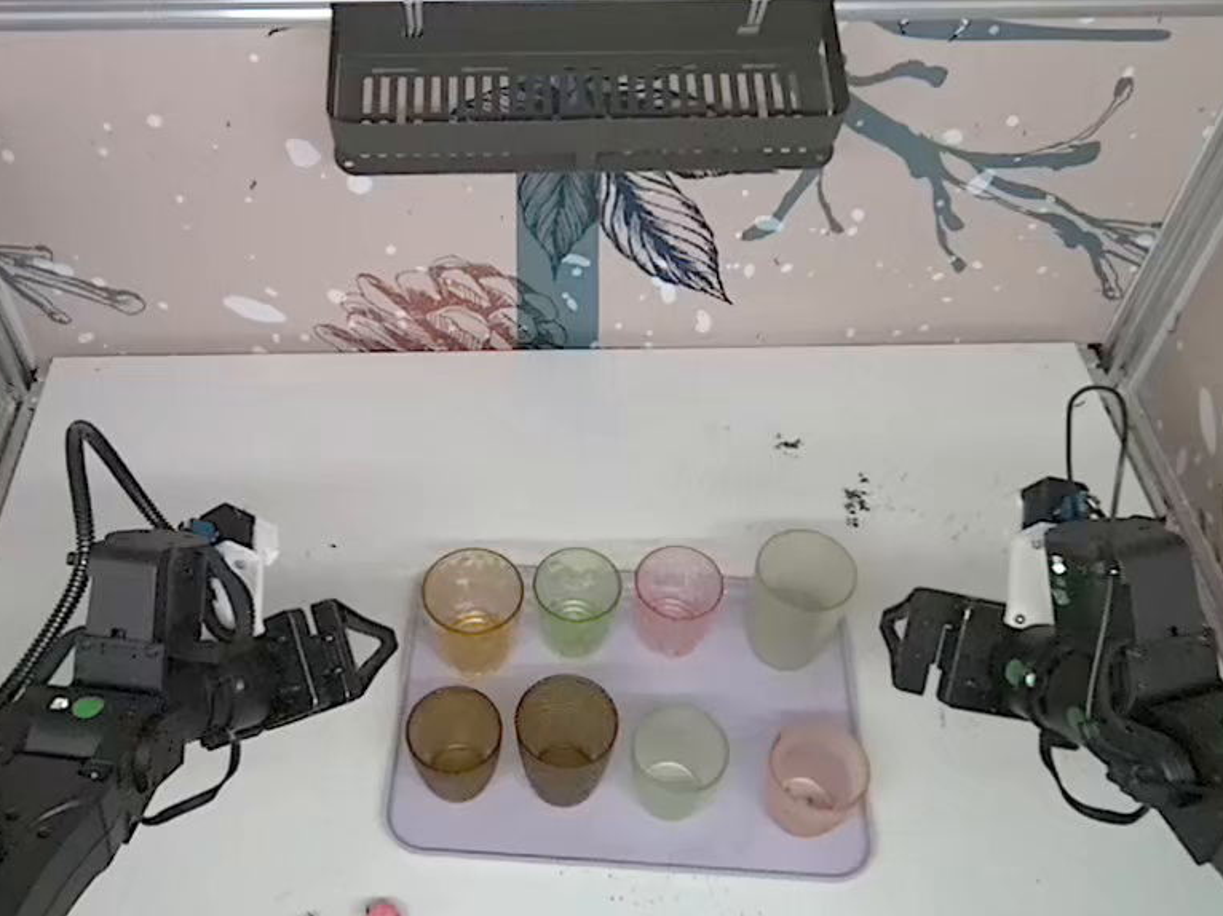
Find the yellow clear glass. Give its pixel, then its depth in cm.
(470, 596), 95.3 cm
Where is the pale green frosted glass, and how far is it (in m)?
(803, 580), 0.931 m
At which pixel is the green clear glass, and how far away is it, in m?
(577, 591), 1.002 m
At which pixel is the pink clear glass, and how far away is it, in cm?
(679, 597), 102.1 cm
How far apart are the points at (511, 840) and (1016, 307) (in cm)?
76.2
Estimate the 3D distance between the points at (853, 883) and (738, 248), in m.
0.61
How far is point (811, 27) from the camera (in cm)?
94.7
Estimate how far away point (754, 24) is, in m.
0.94
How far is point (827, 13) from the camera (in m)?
0.91
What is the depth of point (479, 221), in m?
1.13
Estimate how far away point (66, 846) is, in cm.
52.4
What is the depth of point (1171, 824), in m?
0.55
